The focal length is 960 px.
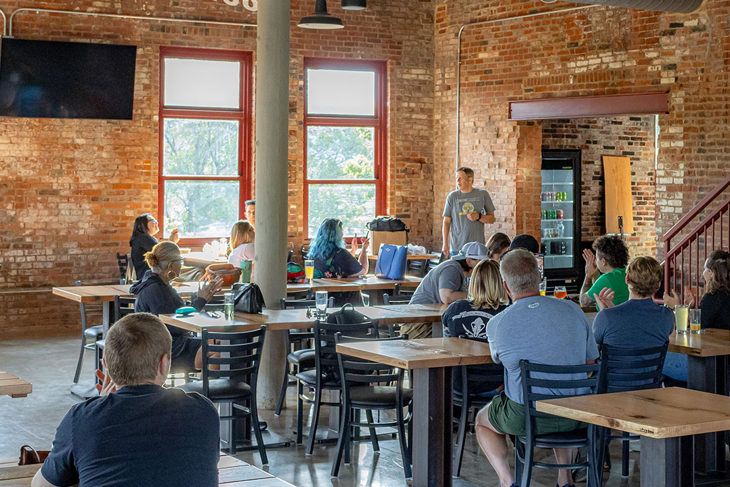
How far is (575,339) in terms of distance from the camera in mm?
4797

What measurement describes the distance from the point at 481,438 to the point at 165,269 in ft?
8.74

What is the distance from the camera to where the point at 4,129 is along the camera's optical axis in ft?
35.6

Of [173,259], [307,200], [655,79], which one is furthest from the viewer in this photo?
[307,200]

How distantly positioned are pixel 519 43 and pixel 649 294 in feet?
22.5

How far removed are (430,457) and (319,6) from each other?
19.3 feet

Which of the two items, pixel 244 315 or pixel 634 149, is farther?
pixel 634 149

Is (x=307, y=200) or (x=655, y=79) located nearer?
(x=655, y=79)

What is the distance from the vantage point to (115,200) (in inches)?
453

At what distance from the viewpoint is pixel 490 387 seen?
19.4 ft

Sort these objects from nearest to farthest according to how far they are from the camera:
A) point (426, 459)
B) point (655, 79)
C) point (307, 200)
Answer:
point (426, 459)
point (655, 79)
point (307, 200)

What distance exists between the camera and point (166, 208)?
470 inches

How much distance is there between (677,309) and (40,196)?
7681 millimetres

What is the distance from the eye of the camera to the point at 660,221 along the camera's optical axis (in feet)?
34.0

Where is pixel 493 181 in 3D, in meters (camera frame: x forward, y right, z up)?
(12.30, 1.64, 0.80)

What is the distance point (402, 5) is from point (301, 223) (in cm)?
326

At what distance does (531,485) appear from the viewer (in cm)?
565

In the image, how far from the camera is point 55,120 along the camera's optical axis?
11111 mm

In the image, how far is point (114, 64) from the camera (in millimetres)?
11319

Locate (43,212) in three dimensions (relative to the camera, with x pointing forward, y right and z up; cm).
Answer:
(1114, -370, 36)

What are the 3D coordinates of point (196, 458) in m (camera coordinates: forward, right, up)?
(2.67, -0.47, -0.59)

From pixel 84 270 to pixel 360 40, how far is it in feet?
15.2
